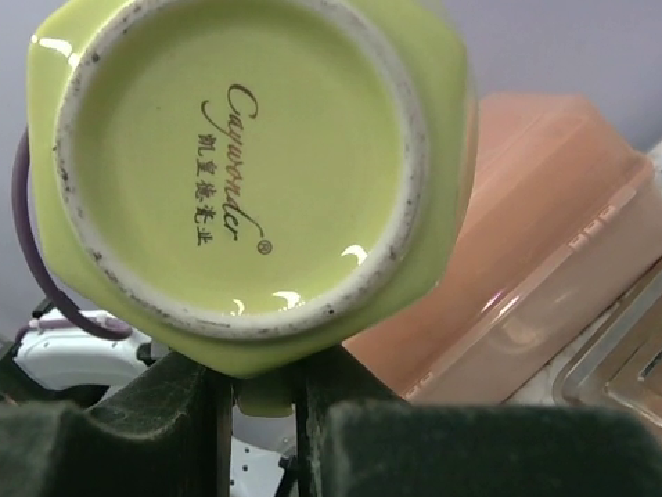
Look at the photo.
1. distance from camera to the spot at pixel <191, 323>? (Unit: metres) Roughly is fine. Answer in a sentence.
From the viewpoint of this photo, the spot at pixel <191, 323> is 0.07 metres away.
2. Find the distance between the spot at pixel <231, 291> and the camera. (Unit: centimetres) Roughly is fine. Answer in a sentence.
The spot at pixel <231, 291> has a depth from the camera of 8 centimetres.
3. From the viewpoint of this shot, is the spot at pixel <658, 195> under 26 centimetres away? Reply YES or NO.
NO
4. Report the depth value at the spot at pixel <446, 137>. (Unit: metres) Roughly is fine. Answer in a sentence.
From where the picture was taken, the spot at pixel <446, 137> is about 0.07 metres away.
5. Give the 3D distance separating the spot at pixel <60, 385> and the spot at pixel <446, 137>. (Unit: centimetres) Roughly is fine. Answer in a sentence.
Taking depth into account, the spot at pixel <60, 385> and the spot at pixel <446, 137> are 50 centimetres apart.
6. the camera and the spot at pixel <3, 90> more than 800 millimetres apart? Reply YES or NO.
NO
